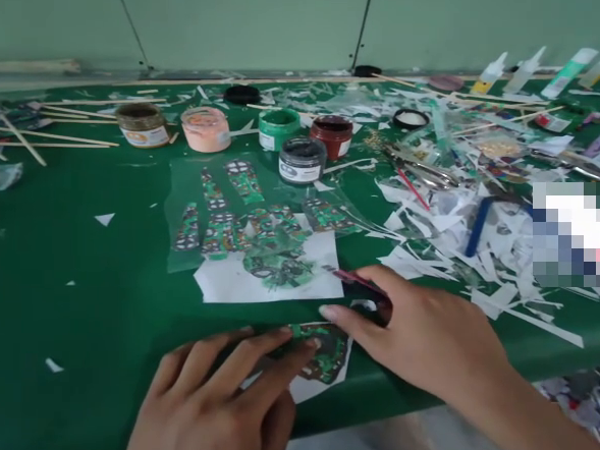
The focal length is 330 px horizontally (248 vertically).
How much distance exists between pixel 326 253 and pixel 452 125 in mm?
373

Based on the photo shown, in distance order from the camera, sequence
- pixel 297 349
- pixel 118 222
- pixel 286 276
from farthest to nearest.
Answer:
pixel 118 222 > pixel 286 276 > pixel 297 349

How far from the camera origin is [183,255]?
306 mm

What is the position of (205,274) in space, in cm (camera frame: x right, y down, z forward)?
(-8.4, 5.8, 30.1)

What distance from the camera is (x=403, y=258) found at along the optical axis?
32.6cm

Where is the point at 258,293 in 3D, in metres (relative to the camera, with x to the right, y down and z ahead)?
(-0.036, 0.078, 0.295)

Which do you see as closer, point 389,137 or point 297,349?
point 297,349

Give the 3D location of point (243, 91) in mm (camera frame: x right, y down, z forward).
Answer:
(-92, -292, 522)

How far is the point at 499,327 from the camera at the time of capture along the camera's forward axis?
0.953 ft

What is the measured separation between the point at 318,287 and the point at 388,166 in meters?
0.23

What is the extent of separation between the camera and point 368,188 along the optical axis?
387mm

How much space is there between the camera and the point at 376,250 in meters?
0.33

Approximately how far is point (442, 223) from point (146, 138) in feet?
1.23

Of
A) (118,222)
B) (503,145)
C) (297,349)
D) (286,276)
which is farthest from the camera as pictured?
(503,145)

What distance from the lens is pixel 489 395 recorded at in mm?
196

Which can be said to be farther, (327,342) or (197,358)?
(327,342)

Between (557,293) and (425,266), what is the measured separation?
0.410 ft

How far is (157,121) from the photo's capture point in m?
0.39

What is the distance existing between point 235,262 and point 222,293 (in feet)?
0.13

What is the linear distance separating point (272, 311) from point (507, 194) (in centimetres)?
33.0

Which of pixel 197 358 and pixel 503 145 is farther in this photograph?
pixel 503 145

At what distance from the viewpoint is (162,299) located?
28.7cm

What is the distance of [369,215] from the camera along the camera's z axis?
0.36m
